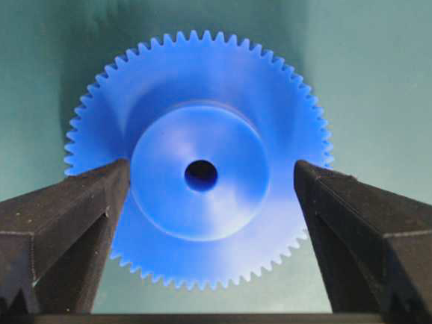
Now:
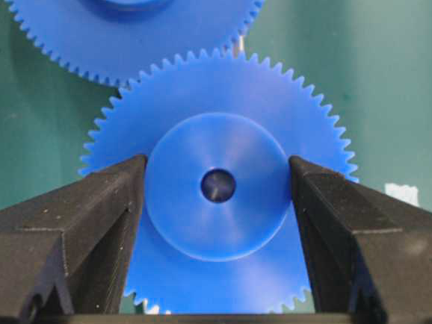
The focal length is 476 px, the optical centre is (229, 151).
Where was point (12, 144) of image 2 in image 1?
out of view
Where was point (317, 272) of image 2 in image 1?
on the gripper
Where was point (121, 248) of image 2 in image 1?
moved
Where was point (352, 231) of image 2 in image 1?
on the gripper
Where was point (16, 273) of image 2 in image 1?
on the gripper
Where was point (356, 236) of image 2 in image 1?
on the gripper
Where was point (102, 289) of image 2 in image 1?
on the gripper
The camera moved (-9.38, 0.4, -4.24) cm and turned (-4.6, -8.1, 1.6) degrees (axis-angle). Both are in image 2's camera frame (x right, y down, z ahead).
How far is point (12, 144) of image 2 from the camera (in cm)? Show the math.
Same point in image 1: out of view, so can't triangulate
Depth by eye ~ 24.8 cm
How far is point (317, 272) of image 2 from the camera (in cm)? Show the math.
Same point in image 1: it moves with the camera, so can't triangulate
Depth by eye ~ 13.5 cm
